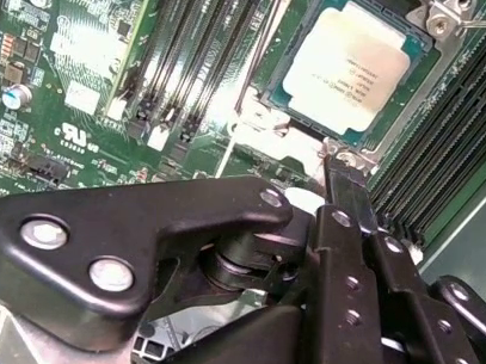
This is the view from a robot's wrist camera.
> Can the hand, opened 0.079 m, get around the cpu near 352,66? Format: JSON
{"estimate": true}
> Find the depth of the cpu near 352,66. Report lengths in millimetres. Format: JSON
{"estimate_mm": 194}
